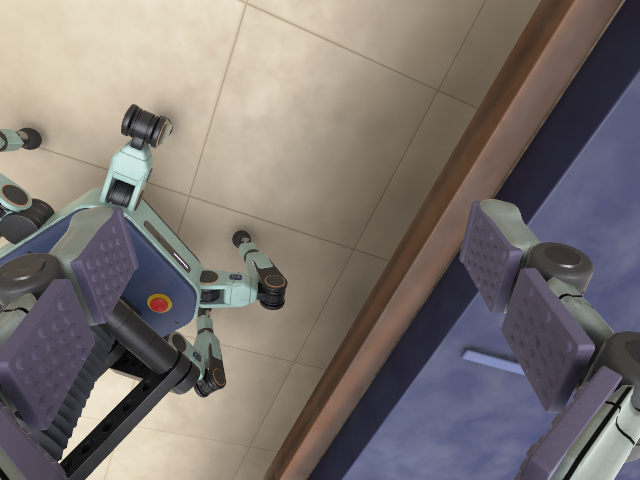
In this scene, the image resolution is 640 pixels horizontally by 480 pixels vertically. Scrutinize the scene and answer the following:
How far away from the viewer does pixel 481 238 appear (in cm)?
12.9

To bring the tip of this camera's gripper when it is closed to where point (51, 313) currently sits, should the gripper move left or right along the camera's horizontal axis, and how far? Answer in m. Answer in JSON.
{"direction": "left", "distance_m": 0.053}

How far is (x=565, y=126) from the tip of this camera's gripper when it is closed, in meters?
0.23

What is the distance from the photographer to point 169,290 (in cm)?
84.9

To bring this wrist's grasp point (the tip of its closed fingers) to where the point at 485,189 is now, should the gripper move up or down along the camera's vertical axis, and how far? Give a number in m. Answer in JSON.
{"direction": "up", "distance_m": 0.036}

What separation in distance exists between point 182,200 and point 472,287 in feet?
2.89

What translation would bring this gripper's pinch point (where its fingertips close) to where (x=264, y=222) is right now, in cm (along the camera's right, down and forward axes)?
(-13.7, -4.3, 98.2)

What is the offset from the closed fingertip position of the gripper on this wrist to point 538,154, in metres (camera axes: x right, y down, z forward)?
(0.159, -0.057, 0.164)

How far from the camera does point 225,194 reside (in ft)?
3.52

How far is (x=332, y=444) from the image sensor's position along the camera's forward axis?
0.47m

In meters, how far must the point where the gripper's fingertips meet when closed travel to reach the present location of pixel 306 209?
0.97

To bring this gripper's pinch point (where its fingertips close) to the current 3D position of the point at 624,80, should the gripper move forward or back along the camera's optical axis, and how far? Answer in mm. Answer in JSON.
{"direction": "forward", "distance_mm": 114}

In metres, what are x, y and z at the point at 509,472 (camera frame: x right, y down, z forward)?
(0.194, 0.238, 0.446)

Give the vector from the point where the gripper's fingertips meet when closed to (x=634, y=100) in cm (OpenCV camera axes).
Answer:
(19.0, -7.9, 11.4)

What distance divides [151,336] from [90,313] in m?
0.57

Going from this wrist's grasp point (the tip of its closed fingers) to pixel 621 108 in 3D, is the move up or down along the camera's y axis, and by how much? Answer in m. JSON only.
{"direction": "up", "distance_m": 0.075}

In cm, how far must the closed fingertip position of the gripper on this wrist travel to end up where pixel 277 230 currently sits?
100.2

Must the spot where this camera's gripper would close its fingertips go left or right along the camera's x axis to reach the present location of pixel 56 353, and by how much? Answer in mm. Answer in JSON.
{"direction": "left", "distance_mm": 52}

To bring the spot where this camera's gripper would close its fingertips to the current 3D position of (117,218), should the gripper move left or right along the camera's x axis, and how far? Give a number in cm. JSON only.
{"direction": "left", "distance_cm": 5.3}

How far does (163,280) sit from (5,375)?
2.597 ft
